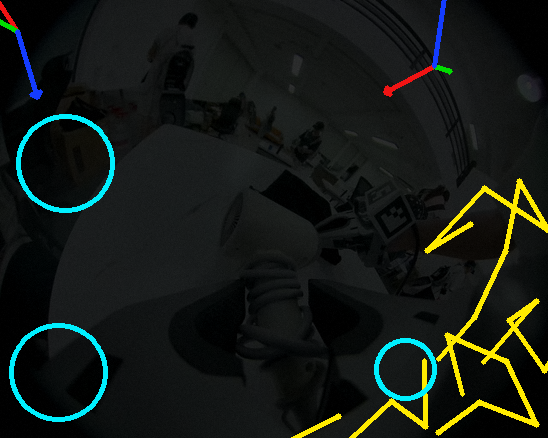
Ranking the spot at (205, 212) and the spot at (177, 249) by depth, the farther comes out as the spot at (205, 212).
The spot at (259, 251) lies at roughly 0.105m from the camera.
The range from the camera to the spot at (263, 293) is 0.080m.
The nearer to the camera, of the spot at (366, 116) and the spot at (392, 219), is the spot at (392, 219).
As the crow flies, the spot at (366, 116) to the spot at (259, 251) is 4.591m.
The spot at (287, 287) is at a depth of 0.084m.
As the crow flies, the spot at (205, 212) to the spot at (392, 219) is 0.287m.
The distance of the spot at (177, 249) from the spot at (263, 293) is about 0.125m.
